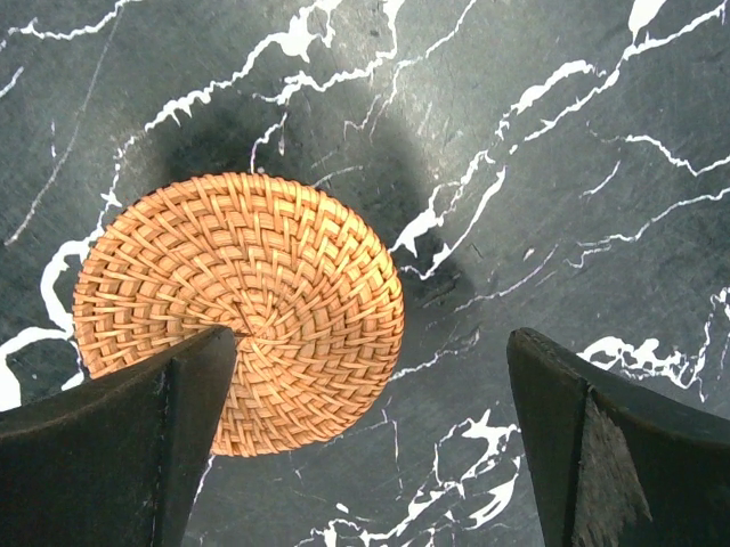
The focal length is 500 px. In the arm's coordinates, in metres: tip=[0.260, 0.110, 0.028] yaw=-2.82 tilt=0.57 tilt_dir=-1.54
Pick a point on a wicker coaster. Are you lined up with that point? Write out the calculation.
Wicker coaster: at (236, 251)
Going straight down, the gripper lands at: (362, 323)
Gap right in the image ≈ -0.037 m
Gap up in the image ≈ 0.025 m
Image right, in the arm's axes = (cos(yaw), sin(yaw)) = (cos(-2.82), sin(-2.82)) = (-0.949, -0.316)
Image up, in the arm's axes = (-sin(yaw), cos(yaw)) = (0.316, -0.949)
Move = gap right × image right + gap up × image up = -0.037 × (-0.949, -0.316) + 0.025 × (0.316, -0.949) = (0.043, -0.012) m
Target = tip + move = (0.260, 0.110) + (0.043, -0.012) = (0.303, 0.098) m
Distance to move = √(0.043² + (-0.012)²) = 0.045 m
Lined up (within 0.02 m)? 0.045 ≥ 0.02, so no
